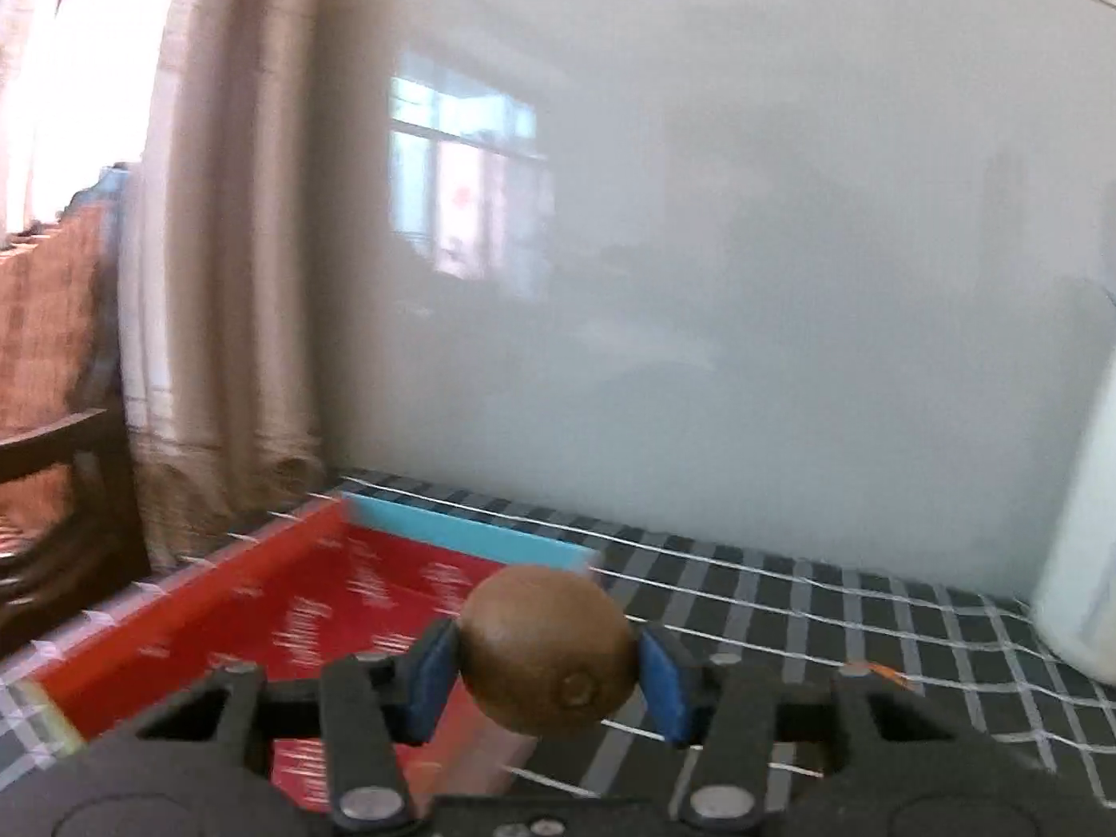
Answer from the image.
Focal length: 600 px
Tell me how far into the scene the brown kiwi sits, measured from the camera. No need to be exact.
Approximately 4 inches.

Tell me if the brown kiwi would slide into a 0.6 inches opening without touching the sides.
No.

